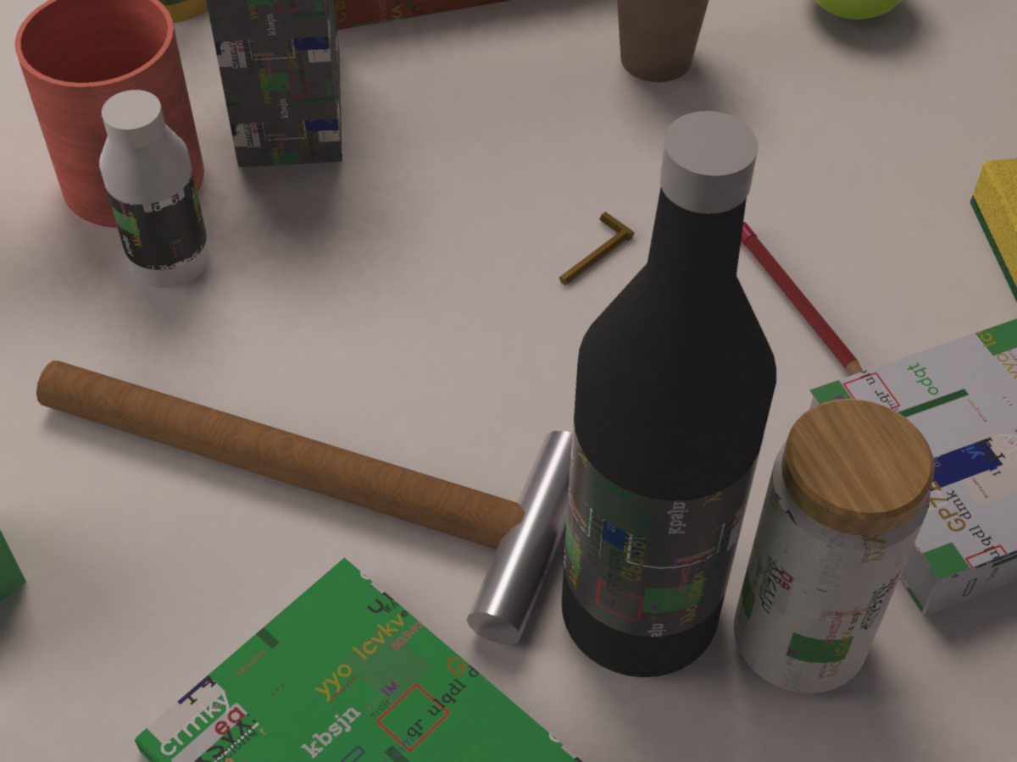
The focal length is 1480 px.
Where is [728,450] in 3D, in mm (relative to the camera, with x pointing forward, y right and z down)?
(550, 82, 26)

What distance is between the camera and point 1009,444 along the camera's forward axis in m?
0.730

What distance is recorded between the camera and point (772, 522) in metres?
0.605

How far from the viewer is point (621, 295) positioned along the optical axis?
543 mm

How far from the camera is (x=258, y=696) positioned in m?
0.666

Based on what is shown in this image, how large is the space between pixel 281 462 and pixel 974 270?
0.408 meters

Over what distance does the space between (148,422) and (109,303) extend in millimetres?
108

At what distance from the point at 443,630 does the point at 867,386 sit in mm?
248

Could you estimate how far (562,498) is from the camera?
72.1 centimetres

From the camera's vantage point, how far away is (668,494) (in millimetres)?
567

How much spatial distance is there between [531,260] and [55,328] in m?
0.268

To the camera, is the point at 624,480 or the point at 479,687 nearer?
the point at 624,480

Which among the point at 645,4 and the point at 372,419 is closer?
the point at 372,419

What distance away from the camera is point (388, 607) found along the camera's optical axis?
69.4 centimetres

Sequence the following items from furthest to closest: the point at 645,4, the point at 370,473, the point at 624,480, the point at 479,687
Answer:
the point at 645,4 → the point at 370,473 → the point at 479,687 → the point at 624,480

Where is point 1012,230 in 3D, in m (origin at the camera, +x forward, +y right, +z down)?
(0.825, 0.281, -0.084)

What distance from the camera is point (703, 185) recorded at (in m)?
0.468
